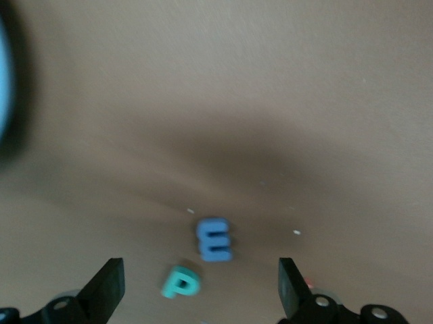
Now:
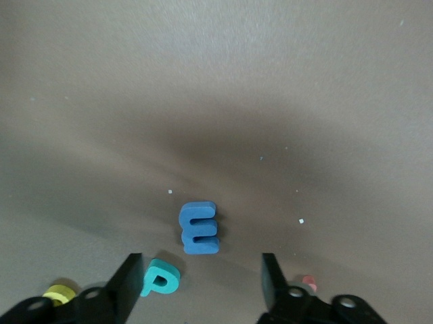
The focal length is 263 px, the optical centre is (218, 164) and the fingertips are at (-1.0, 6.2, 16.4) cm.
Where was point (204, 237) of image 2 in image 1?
[219, 247]
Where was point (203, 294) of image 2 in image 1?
[219, 295]
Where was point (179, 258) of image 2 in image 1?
[198, 264]
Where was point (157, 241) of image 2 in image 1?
[179, 250]
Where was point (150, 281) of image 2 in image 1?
[173, 284]
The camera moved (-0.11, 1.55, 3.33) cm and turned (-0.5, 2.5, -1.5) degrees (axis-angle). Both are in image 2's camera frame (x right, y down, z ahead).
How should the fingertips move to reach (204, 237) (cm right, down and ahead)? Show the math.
Match in image 1: (219, 247)
Lens distortion: small
Without the rotation = (219, 247) rotated by (0.5, -2.5, 1.5) degrees = (205, 244)
Shift in y = 244 − 237 = 7 px, too small to triangulate
Depth by eye ≈ 18.5 cm
Right of the camera = (x − centre x) × depth ÷ focal length = (204 − 218) × 18.5 ÷ 263 = -1.0 cm
Down from the camera = (y − centre y) × depth ÷ focal length = (237 − 164) × 18.5 ÷ 263 = 5.1 cm
Offset = (right, down, depth) − fingertips = (-1.0, 5.1, 18.5) − (-1.0, 6.2, 16.4) = (0.0, -1.1, 2.1) cm
If I closed now, would that point be between the fingertips? no
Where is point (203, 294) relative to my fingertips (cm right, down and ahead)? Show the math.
Match in image 1: (219, 295)
Lens distortion: small
Without the rotation = (219, 295) rotated by (0.5, -2.5, 1.5) degrees = (204, 292)
Shift in y = 292 − 294 = -2 px, too small to triangulate
Depth by eye ≈ 20.3 cm
Right of the camera = (x − centre x) × depth ÷ focal length = (203 − 218) × 20.3 ÷ 263 = -1.2 cm
Down from the camera = (y − centre y) × depth ÷ focal length = (294 − 164) × 20.3 ÷ 263 = 10.0 cm
Offset = (right, down, depth) − fingertips = (-1.2, 10.0, 20.3) − (-1.0, 6.2, 16.4) = (-0.2, 3.8, 3.9) cm
If I closed now, would that point be between the fingertips? no
